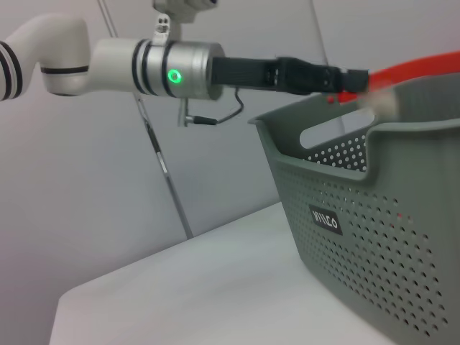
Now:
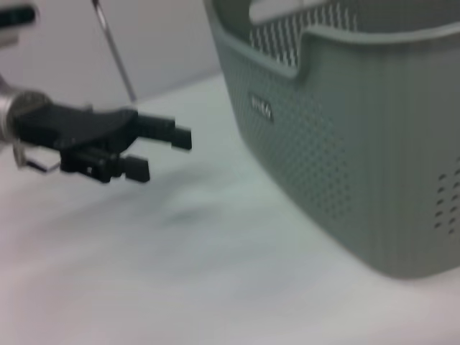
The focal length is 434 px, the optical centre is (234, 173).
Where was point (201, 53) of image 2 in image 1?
[253, 187]
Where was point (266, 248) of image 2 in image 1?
out of view
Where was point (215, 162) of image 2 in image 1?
[277, 288]
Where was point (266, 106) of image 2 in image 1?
[332, 218]
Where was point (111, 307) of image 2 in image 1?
out of view
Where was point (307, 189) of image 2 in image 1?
[389, 304]
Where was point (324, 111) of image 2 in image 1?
[401, 209]
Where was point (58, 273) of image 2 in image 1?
out of view
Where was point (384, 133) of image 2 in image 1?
out of view
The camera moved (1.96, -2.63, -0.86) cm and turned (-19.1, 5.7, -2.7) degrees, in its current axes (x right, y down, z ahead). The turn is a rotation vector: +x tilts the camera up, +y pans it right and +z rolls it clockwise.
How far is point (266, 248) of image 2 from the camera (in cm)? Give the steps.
In image 1: out of view, so can't triangulate
Depth ≈ 39.6 cm
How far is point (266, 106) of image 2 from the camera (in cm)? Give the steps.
In image 1: (332, 218)
Lens distortion: small
Corrected for the turn = (332, 218) rotated by (19.1, -5.7, 2.7) degrees = (290, 75)
Disparity in y = 75 - 106 = -31 px
Pixels from centre = 75 - 173 = -98 px
Depth = (focal length · move down - pixels from centre · move ahead) / disparity = (434 · (-2.63) - (-98) · (-0.86)) / (-31) = (-1141.42 - 84.28) / (-31) = -1225.7 / (-31) = 39.5 cm
